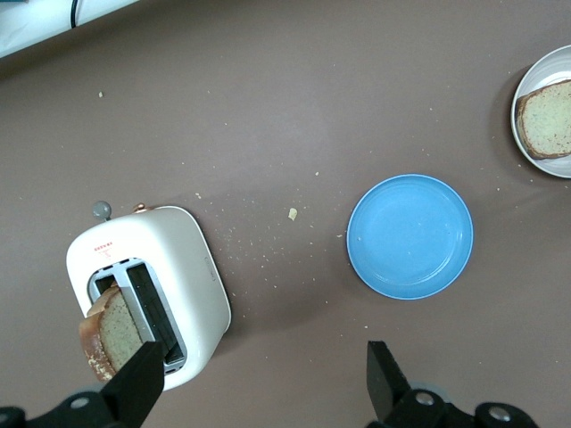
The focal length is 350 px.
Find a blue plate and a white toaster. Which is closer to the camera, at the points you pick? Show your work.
Blue plate: pixel (410, 235), depth ≈ 55.6 cm
White toaster: pixel (178, 267), depth ≈ 42.3 cm
Compare the depths: 42.3 < 55.6
Answer: white toaster
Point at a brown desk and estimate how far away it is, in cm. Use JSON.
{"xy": [268, 98], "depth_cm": 54.5}
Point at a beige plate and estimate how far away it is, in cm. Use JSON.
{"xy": [539, 78], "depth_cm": 52.6}
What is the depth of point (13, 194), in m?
0.566
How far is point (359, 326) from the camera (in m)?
0.577
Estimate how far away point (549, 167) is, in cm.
53.4
